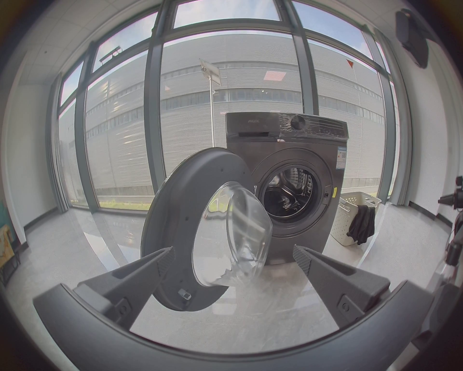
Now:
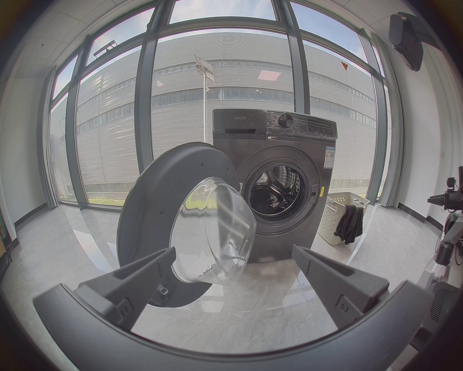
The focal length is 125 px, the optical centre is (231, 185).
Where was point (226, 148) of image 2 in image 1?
[240, 152]
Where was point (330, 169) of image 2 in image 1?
[342, 169]
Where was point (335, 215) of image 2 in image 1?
[347, 216]
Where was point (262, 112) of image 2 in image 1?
[275, 115]
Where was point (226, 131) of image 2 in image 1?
[239, 134]
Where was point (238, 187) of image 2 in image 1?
[253, 190]
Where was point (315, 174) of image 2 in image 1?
[328, 175]
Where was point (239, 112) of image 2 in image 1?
[252, 115]
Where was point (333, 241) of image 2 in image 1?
[346, 242]
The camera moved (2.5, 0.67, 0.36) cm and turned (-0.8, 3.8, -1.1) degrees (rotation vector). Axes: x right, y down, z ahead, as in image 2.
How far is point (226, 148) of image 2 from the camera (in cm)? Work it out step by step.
In image 1: (240, 152)
Lens distortion: small
Corrected for the turn = (240, 152) rotated by (0.8, -3.8, 1.1) degrees = (232, 150)
Disparity in x = 232 - 226 = 6 px, too small to triangulate
Depth ≈ 48.8 cm
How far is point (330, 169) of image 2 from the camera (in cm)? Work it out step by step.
In image 1: (342, 169)
Lens distortion: too large to triangulate
Depth ≈ 52.1 cm
